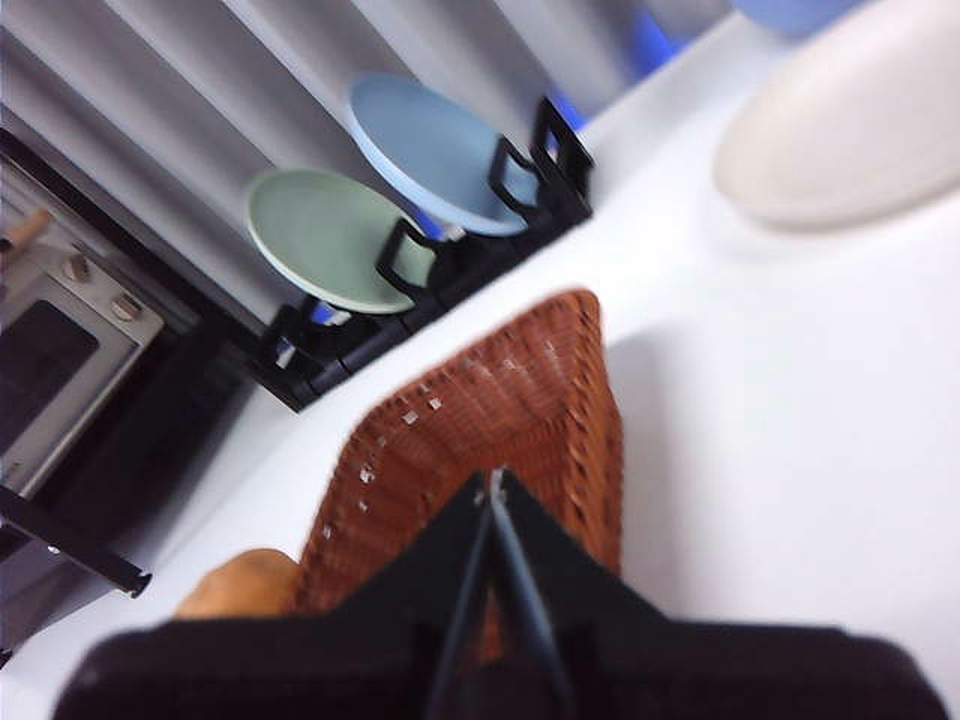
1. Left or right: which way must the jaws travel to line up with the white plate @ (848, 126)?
right
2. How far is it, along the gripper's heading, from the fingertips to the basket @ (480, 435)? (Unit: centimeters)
28.2 centimeters
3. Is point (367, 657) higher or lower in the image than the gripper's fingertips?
lower
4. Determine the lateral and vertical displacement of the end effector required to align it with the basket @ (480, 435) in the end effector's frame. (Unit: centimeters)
left by 0.8 centimeters / down by 13.2 centimeters
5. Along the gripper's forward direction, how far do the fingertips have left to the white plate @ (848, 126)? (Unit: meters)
0.327 meters
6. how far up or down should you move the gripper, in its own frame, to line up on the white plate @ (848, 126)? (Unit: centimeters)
up by 5.4 centimeters
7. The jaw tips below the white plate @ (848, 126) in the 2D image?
yes
